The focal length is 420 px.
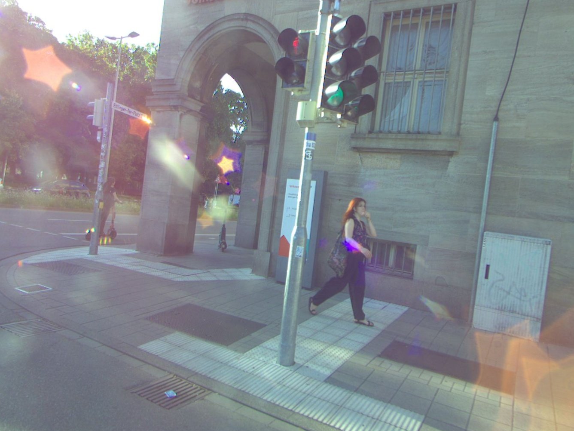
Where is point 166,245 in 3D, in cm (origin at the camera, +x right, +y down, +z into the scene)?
(-266, 64, 925)

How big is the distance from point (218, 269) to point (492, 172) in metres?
4.95

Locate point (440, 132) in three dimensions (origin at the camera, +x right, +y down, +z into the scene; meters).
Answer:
(2.37, -1.24, 6.68)

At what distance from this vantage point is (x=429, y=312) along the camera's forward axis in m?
6.53

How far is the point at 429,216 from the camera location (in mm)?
6595

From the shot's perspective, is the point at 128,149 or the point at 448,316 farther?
the point at 128,149

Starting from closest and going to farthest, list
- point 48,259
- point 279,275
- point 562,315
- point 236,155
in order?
point 562,315, point 279,275, point 48,259, point 236,155

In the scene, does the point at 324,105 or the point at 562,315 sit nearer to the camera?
the point at 324,105

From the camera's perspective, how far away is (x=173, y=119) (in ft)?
30.4

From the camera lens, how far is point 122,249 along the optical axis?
10.1m

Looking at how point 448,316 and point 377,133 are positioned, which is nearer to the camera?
point 448,316

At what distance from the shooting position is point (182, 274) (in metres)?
7.54

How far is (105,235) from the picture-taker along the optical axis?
1193 centimetres

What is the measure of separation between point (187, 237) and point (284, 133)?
3.58m

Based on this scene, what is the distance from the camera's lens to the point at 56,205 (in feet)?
59.9

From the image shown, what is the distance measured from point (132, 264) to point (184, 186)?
2249 millimetres

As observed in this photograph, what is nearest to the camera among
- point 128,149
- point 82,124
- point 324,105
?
point 324,105

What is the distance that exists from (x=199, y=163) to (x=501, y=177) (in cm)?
659

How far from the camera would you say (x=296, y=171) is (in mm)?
7287

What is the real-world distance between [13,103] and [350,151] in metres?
32.7

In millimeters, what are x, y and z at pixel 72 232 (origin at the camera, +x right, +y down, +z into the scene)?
(-6484, 497, 12564)

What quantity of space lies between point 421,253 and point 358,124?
3.14 m

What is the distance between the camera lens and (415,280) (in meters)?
6.65
